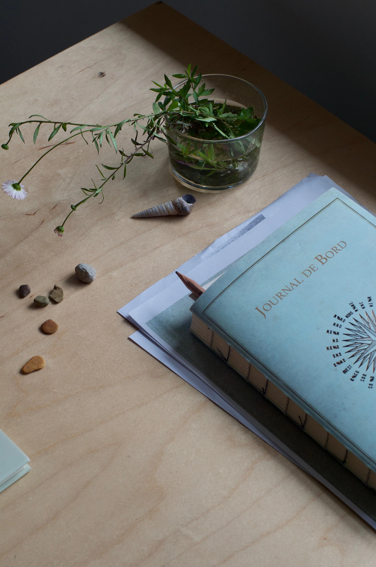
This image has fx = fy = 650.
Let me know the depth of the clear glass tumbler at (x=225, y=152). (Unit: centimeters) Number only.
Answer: 53.1
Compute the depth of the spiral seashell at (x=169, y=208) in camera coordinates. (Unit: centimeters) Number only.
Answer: 54.8
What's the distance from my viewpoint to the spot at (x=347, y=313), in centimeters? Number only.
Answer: 45.6
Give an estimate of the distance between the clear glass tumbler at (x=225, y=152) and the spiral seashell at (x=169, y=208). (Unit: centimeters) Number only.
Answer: 6.6
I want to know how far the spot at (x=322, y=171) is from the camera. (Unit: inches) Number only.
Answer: 22.9
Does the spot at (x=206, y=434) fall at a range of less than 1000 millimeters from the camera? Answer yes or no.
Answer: yes
